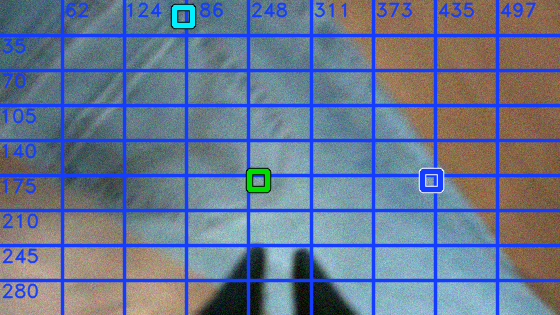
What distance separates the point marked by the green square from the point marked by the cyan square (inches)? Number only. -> 5.7
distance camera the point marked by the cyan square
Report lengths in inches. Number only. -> 8.3
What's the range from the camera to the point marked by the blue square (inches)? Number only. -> 12.7
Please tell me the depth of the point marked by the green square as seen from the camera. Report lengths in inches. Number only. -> 10.1
